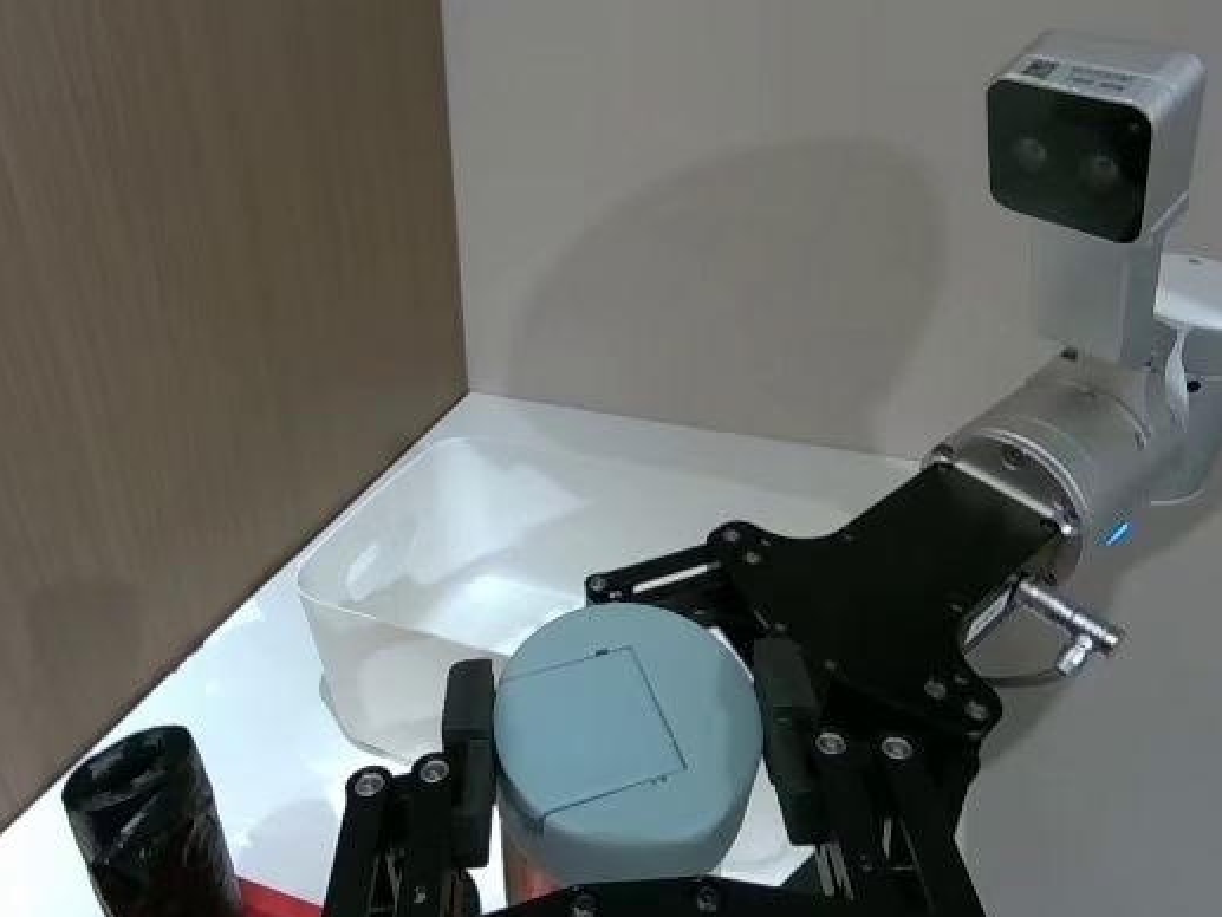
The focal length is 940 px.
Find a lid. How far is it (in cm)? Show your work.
Location: (627, 726)
Endpoints: (498, 750), (760, 732)
Size in pixels = sqrt((760 - 498)^2 + (750 - 732)^2) = 263 px
Real size: about 4.7 cm
Distance = focal length * real size / size in pixels = 940 * 4.7 / 263 = 16.8 cm
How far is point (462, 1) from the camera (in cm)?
80.9
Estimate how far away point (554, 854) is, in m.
0.165
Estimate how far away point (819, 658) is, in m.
0.232
